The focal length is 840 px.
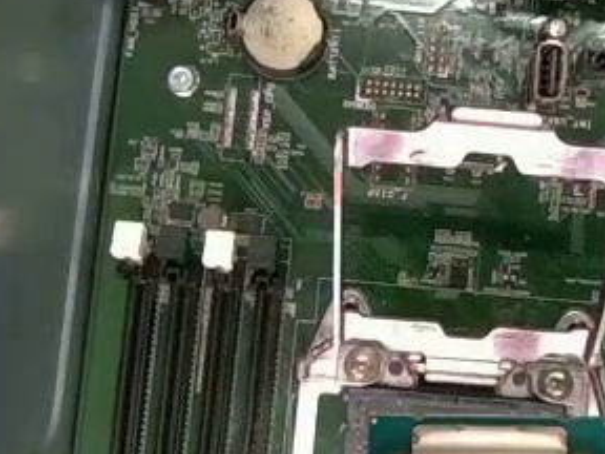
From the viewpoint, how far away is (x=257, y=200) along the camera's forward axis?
0.21 metres

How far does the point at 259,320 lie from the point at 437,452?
0.07 metres

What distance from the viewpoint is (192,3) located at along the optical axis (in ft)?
0.70

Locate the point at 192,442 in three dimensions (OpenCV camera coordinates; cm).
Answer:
(-2.5, 5.1, 20.8)

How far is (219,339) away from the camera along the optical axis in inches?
8.15

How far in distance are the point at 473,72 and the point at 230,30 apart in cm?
6.0

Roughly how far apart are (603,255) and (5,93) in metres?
0.14

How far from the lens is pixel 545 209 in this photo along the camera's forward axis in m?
0.20

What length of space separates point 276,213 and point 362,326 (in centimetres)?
3.5

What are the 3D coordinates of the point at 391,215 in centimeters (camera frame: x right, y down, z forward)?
(2.2, -0.3, 20.5)

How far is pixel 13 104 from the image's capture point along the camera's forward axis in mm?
172

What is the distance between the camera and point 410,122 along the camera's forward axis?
205 millimetres

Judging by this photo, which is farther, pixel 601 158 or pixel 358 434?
pixel 358 434

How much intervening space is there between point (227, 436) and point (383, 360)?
0.04 meters

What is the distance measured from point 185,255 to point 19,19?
60 millimetres

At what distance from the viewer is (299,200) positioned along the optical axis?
0.21 metres

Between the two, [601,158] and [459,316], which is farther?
[459,316]

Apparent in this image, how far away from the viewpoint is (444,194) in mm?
204

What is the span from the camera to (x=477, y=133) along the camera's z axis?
15.8 cm

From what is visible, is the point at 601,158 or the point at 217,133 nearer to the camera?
the point at 601,158

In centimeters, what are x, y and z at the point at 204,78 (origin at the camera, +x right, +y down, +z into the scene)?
(-2.4, -3.7, 21.2)
